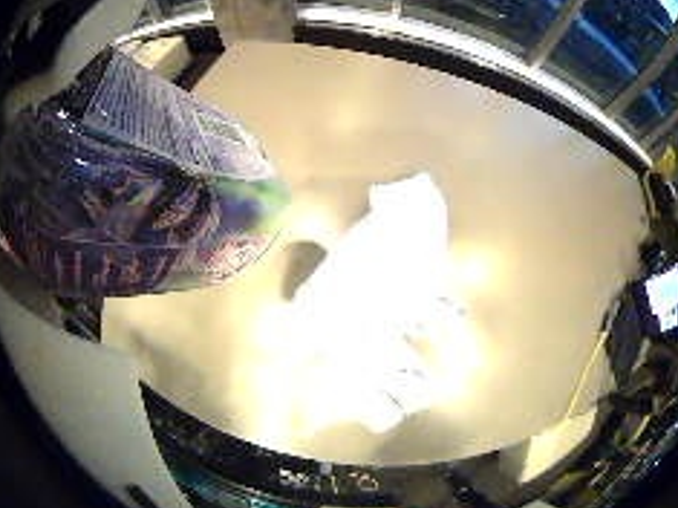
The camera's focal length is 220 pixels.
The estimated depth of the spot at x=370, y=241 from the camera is 29 cm.
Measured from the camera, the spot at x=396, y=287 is 30 cm away.
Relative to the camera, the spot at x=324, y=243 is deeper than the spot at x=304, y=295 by 8 cm.
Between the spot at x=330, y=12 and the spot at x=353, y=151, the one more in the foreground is the spot at x=353, y=151.
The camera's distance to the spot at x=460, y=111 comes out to 41 cm.
